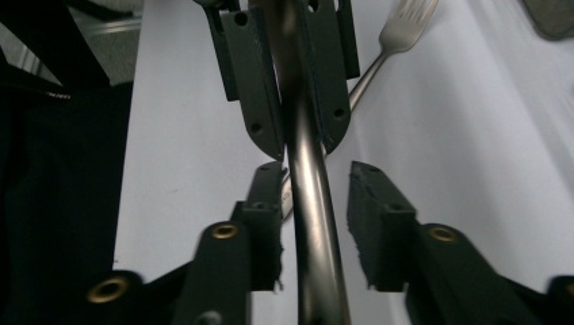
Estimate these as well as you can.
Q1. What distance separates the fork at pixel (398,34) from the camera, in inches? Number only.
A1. 7.4

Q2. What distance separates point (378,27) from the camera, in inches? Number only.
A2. 7.7

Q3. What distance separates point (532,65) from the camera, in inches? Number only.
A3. 6.9

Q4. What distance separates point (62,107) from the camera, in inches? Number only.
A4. 10.3

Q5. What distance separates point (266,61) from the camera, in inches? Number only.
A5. 3.1

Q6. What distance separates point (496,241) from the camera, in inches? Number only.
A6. 5.5

